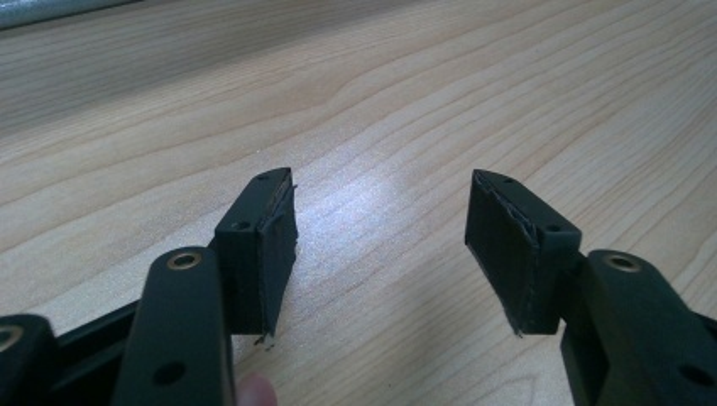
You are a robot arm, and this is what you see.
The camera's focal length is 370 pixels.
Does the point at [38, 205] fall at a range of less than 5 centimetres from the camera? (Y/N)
N
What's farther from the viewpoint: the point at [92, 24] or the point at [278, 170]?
The point at [92, 24]
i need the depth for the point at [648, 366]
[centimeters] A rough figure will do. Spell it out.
Five centimetres
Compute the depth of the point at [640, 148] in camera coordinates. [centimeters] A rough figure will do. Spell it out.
Eighteen centimetres
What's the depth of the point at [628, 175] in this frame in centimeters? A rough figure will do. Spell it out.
Seventeen centimetres
